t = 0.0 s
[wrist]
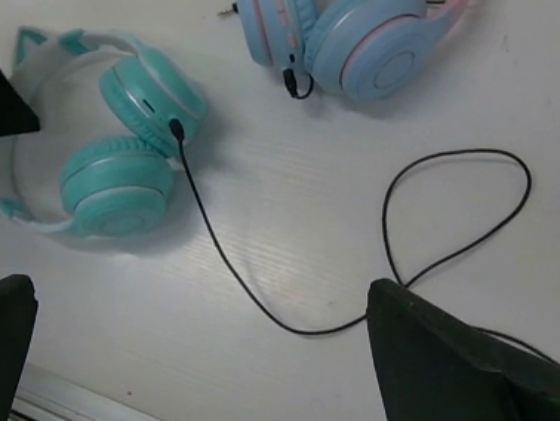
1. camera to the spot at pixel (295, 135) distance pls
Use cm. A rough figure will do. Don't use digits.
Forty-six centimetres.
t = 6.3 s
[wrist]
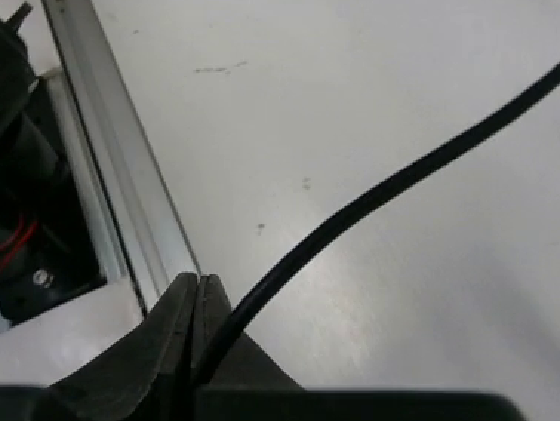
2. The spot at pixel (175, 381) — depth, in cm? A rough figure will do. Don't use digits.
Eight centimetres.
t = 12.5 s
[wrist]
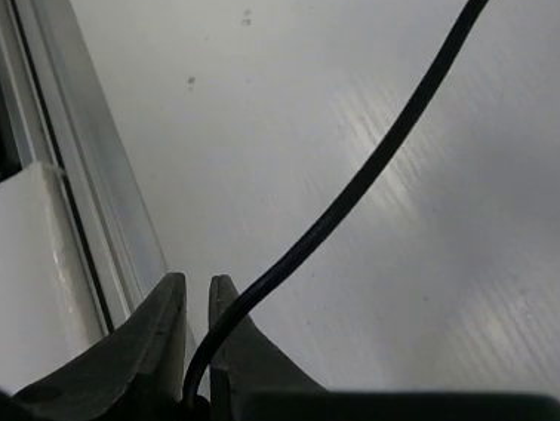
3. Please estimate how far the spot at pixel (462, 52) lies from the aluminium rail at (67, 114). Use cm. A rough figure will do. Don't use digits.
Twenty centimetres.
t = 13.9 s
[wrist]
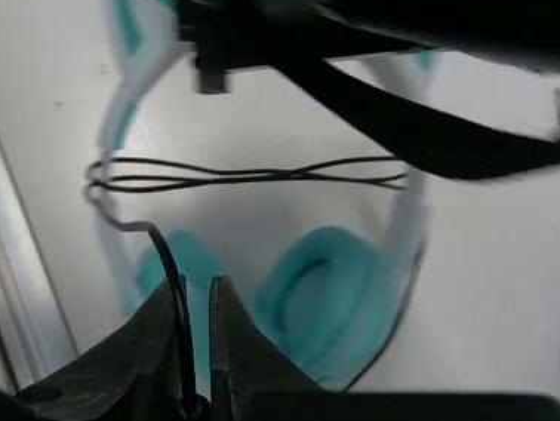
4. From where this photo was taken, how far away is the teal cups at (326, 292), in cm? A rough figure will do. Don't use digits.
Thirty-one centimetres.
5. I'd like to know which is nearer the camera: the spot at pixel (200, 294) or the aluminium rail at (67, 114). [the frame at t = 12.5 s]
The spot at pixel (200, 294).
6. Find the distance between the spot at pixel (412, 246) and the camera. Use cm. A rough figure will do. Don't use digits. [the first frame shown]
Forty-two centimetres.
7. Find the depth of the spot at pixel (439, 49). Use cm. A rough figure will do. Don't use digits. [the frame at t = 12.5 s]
Twenty-five centimetres.
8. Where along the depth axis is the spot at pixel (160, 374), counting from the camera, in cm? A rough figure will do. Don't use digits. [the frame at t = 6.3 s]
Eight centimetres.
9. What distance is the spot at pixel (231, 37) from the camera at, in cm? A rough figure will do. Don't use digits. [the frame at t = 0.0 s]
Forty-nine centimetres.
